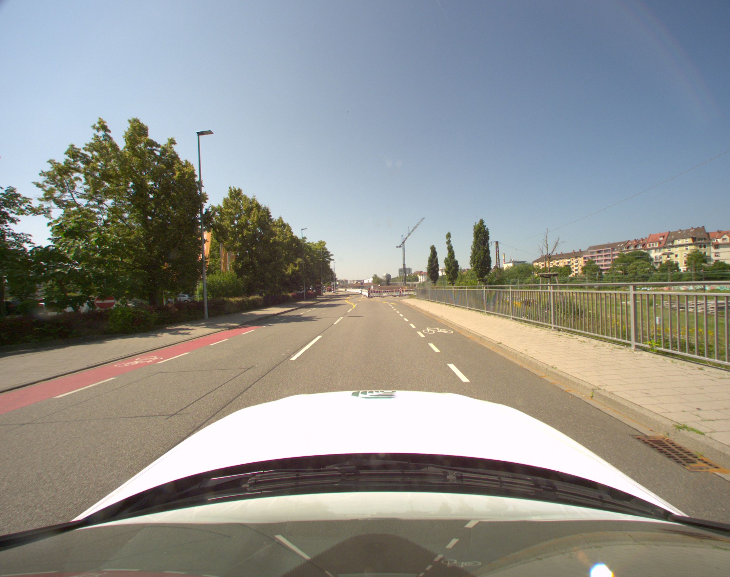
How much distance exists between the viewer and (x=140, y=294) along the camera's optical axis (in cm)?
1404

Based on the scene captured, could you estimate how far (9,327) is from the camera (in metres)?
8.90

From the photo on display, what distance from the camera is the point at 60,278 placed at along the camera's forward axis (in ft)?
31.4

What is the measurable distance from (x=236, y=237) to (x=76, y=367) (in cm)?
1955

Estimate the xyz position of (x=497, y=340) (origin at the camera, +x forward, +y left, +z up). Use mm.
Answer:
(6978, -3257, -1350)

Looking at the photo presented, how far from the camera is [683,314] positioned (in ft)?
14.7

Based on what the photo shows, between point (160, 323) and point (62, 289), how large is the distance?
356 centimetres

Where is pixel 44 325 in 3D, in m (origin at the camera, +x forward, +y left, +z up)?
(9.30, 11.10, -1.30)

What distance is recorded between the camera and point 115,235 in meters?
13.0

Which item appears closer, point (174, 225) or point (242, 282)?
point (174, 225)

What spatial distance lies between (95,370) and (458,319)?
36.6ft

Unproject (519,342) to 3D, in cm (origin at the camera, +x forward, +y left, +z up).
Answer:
(654, -358, -131)

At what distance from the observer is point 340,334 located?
9.12 metres

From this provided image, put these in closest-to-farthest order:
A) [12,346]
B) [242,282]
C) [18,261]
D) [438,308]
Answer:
1. [12,346]
2. [18,261]
3. [438,308]
4. [242,282]

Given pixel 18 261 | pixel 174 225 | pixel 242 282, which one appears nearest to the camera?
pixel 18 261

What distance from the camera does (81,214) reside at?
41.9ft

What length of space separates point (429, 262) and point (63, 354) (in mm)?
29108

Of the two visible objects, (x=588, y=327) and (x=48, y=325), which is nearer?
(x=588, y=327)

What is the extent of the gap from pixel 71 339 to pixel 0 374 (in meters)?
4.48

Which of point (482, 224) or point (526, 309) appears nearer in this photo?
point (526, 309)

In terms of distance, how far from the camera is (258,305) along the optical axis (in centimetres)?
2259

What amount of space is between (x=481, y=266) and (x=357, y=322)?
9.83 meters

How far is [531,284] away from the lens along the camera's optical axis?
8.83 meters
